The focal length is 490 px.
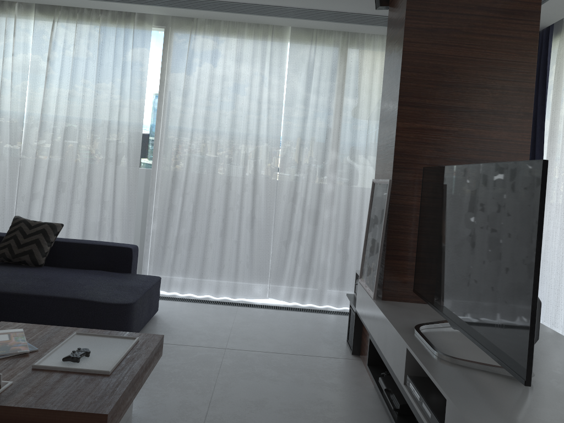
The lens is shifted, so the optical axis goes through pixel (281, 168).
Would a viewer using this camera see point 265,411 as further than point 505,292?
Yes

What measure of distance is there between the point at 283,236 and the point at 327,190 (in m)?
0.60

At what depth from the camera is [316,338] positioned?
3.59m

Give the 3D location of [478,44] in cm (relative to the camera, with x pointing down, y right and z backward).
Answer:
(-72, 115, -285)

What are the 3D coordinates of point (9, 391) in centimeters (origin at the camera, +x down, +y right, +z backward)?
(78, -94, -169)

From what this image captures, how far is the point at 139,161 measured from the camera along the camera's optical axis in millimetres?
4539

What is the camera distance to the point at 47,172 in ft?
14.8

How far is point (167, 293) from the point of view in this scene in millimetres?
4492

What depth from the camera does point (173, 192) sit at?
14.6 ft

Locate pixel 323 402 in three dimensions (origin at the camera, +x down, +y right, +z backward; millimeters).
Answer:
(1236, 216, -2567)

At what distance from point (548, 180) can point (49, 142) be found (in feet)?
14.3

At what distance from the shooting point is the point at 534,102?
4.00 m

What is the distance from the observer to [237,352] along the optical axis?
3169 mm

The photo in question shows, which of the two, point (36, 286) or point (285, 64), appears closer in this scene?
point (36, 286)

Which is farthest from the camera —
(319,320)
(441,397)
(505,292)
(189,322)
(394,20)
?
(319,320)

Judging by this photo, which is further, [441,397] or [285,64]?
[285,64]

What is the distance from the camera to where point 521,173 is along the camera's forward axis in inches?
64.6

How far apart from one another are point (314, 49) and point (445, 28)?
1789 millimetres

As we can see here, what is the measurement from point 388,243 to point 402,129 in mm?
672

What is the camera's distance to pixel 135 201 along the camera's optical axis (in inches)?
179

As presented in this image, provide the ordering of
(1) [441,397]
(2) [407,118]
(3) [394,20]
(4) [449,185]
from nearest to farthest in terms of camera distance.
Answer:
(1) [441,397] → (4) [449,185] → (2) [407,118] → (3) [394,20]

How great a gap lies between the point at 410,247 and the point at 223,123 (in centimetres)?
231

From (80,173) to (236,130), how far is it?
151 centimetres
